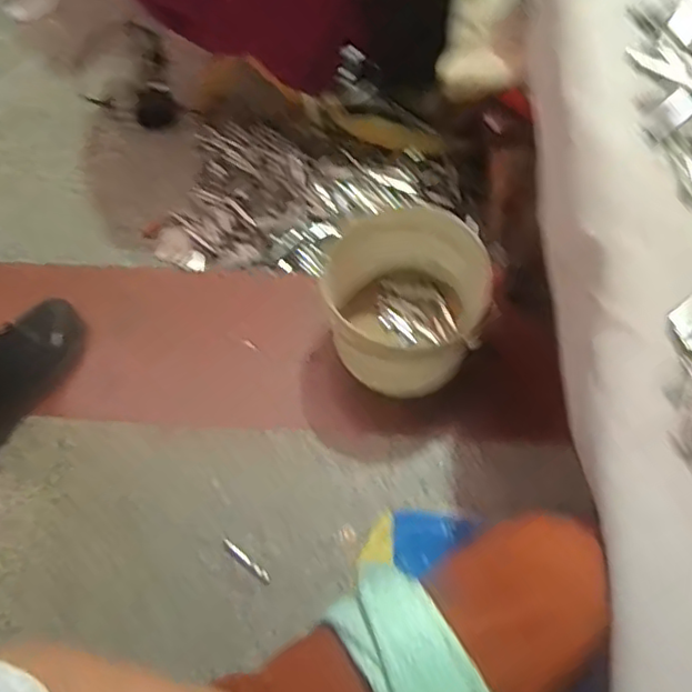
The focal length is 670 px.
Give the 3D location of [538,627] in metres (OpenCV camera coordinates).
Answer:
(0.119, 0.175, 0.414)

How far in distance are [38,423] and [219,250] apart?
450mm

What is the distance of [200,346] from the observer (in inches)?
40.64

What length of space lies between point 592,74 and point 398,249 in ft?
1.339

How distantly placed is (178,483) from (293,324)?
11.17 inches

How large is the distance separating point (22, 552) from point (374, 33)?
98.4cm

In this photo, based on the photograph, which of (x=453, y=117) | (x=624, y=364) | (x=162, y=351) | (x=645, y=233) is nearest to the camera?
(x=624, y=364)

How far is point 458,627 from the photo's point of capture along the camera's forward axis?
427 millimetres

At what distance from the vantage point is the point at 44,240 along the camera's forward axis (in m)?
1.393

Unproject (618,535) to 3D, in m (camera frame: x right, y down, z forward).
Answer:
(0.179, 0.125, 0.438)

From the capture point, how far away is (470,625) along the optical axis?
1.395 ft

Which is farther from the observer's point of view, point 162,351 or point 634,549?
point 162,351

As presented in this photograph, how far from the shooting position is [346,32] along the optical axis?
1.133 meters

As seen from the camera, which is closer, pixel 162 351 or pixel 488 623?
pixel 488 623

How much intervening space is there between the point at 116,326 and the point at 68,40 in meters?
0.911

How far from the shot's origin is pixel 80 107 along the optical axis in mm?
1471

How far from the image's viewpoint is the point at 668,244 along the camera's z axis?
1.723ft

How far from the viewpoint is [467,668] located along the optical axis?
0.416 metres

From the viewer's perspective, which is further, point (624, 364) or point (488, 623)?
point (624, 364)

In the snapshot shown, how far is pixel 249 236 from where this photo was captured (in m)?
1.241

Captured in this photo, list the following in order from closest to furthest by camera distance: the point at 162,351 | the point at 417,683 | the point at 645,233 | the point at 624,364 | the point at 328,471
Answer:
the point at 417,683, the point at 624,364, the point at 645,233, the point at 328,471, the point at 162,351

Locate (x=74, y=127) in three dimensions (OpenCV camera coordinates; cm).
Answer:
(-59.1, -47.8, 145.5)

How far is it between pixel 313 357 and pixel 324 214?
13.06 inches
